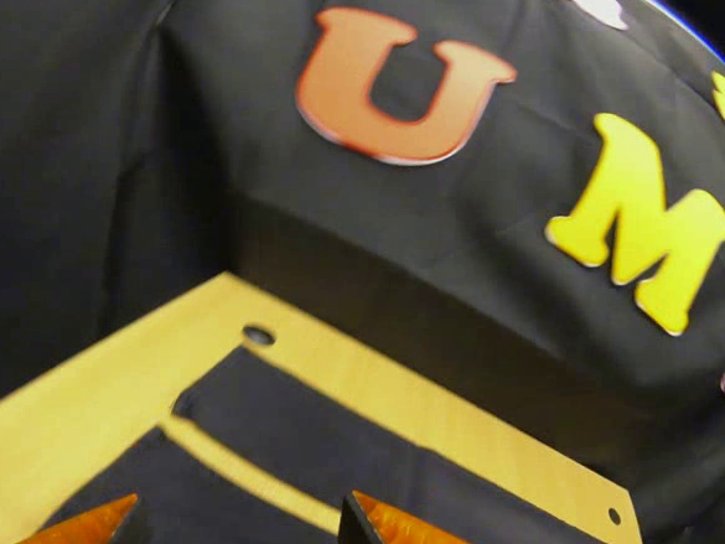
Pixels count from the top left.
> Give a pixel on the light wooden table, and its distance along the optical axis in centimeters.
x=11, y=475, 17 cm
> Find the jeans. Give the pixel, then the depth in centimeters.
x=259, y=524, 25 cm
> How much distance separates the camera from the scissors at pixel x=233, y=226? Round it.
can't see any scissors
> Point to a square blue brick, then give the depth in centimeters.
not in view
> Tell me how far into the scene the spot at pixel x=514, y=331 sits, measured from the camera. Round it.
~63 cm
